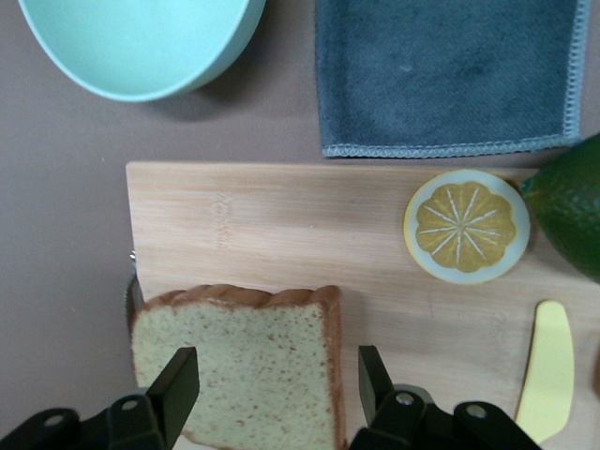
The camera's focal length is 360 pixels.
- alignment offset from the gripper's centerline to the cutting board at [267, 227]: left: 0.9 centimetres and up: 5.3 centimetres
- hand-frame displacement to the slice at [467, 227]: right: 9.3 centimetres, up: 5.7 centimetres and forward: 2.1 centimetres
- fingertips to the cutting board along approach axis: 5.8 centimetres
